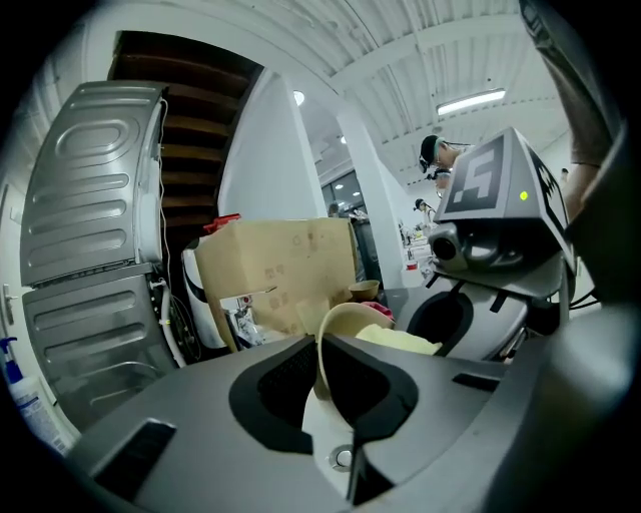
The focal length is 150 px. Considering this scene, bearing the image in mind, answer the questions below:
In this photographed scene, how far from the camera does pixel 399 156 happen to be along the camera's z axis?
9.520 ft

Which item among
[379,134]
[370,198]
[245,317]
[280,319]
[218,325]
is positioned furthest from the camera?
[379,134]

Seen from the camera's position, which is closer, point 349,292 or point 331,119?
point 349,292

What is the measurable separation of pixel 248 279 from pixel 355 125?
73.78 inches

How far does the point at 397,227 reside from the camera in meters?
1.368

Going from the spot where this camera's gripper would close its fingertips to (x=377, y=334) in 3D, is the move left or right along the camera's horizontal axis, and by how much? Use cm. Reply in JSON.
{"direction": "right", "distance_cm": 3.2}

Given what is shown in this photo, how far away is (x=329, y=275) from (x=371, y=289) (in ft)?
0.508

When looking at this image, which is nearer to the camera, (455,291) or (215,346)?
(455,291)

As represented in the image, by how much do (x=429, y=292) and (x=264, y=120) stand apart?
5.048 ft

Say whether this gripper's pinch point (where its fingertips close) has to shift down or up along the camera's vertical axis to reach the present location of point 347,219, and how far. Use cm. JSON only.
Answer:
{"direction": "up", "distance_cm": 21.8}

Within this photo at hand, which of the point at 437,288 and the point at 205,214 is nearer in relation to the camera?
the point at 437,288

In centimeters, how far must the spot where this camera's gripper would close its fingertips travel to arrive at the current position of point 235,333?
19.2

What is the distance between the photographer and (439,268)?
0.361 ft

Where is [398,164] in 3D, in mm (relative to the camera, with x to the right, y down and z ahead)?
(1983, -2352, 3279)

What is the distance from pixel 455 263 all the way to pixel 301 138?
3.578 ft

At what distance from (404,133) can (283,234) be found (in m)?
3.288

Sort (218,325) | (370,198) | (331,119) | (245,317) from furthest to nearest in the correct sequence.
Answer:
(331,119), (370,198), (218,325), (245,317)

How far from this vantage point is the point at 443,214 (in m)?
0.098

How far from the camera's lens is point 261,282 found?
32.9cm

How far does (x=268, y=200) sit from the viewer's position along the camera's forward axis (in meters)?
1.072

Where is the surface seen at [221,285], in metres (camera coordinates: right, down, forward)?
(-0.278, 0.080, 0.380)

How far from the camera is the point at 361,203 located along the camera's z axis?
180.40 inches

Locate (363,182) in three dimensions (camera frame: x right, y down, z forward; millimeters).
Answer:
(434, -755, 1428)

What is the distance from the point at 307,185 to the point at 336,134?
353.5 centimetres

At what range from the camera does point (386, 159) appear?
2.965 m

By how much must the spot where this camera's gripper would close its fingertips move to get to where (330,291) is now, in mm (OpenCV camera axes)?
(26, 69, 419)

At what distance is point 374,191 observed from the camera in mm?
1385
